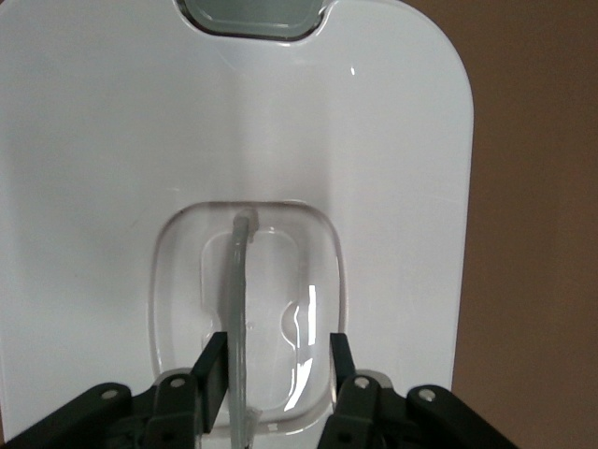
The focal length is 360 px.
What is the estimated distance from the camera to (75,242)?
6.44 inches

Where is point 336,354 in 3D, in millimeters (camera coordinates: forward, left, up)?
(139, -13, -48)

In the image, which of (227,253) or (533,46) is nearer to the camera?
(227,253)

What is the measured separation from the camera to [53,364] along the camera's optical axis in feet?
0.563

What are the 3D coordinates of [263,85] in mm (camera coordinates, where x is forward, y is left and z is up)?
(163, 18, 64)

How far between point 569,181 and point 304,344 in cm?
35.7

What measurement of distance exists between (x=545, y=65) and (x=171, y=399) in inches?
16.95

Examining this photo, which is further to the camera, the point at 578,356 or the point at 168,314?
the point at 578,356

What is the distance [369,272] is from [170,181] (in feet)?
0.352

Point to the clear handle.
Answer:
(241, 280)

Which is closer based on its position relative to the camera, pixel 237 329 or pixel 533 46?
pixel 237 329

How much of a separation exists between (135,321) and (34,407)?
0.211 feet

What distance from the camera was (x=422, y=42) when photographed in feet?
0.562

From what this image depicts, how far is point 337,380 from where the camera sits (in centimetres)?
12.4

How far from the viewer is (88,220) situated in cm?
16.3

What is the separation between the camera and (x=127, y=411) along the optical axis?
0.109 metres

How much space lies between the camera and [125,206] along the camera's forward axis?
16.4cm

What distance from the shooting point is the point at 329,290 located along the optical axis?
186 mm
